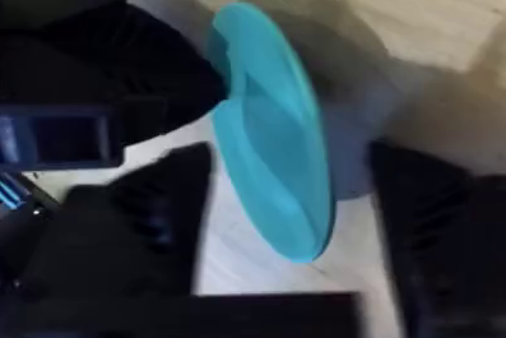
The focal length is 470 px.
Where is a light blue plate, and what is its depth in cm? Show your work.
Position in the image: (265, 117)
Edge pixels: (246, 4), (291, 259)
Size in the image = √((291 − 246)² + (259 − 4)²) = 259 px
True size ≈ 11.0 cm
Depth = focal length × true size / size in the image = 470 × 11.0 / 259 = 20.0 cm
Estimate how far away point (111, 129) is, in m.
0.18
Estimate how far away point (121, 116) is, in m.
0.18
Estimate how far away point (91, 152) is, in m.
0.19
